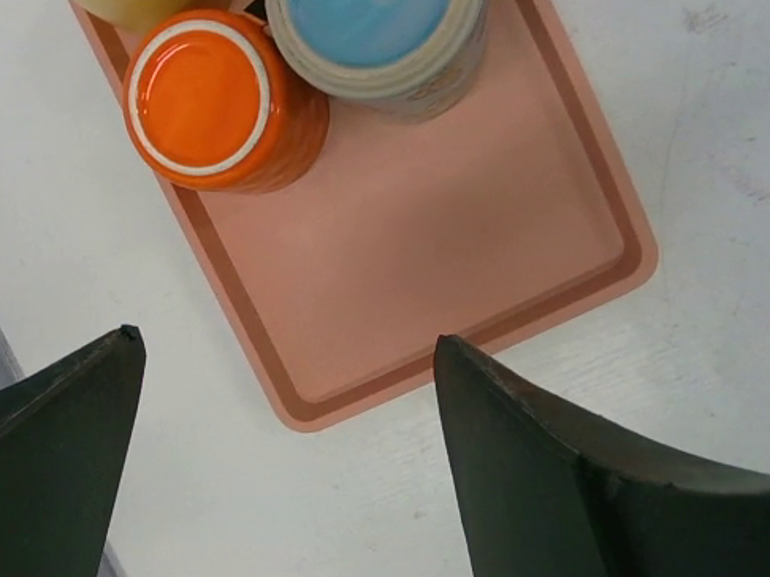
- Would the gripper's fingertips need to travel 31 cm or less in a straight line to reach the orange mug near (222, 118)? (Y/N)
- Y
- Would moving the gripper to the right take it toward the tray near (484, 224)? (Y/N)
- Y
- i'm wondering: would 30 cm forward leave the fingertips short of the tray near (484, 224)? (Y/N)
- N
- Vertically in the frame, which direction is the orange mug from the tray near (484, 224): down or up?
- up
